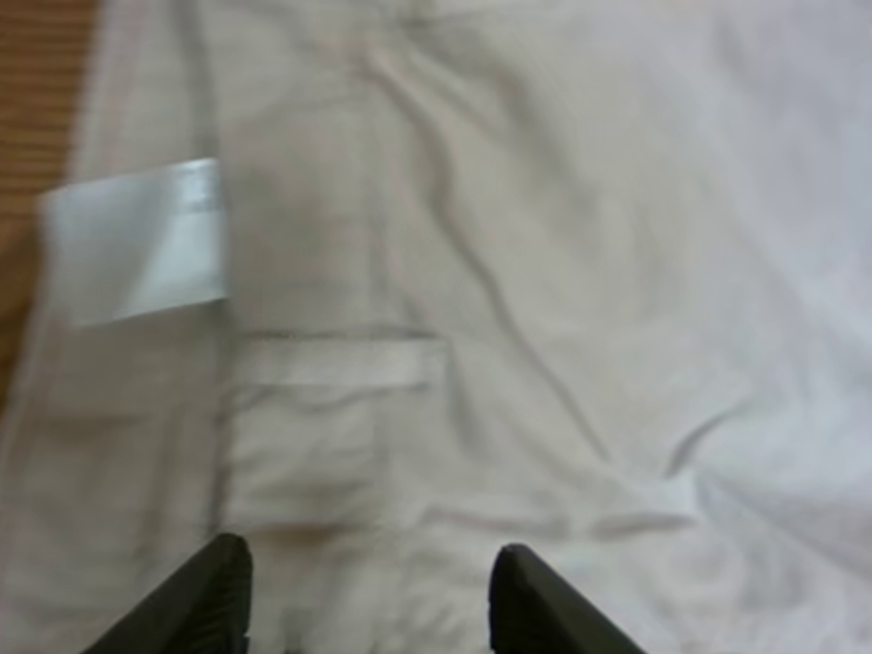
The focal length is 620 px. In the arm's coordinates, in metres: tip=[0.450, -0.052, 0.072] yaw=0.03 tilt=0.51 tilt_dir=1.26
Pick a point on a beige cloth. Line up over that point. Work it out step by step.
Beige cloth: at (593, 336)
Where the gripper would land: (318, 472)
Offset right in the picture ≈ 0.084 m
Offset up in the picture ≈ 0.039 m
Picture right, in the arm's axes = (cos(yaw), sin(yaw)) = (cos(0.03), sin(0.03)) = (1.000, 0.030)
Picture up, in the arm's axes = (-sin(yaw), cos(yaw)) = (-0.030, 1.000)
Move = offset right · picture right + offset up · picture up = 0.084 · (1.000, 0.030) + 0.039 · (-0.030, 1.000) = (0.083, 0.042) m
Goal = tip + move = (0.450, -0.052) + (0.083, 0.042) = (0.533, -0.010) m
Length of the move = √(0.083² + 0.042²) = 0.093 m
Lined up to begin with (within 0.02 m)? 0.093 ≥ 0.02, so no
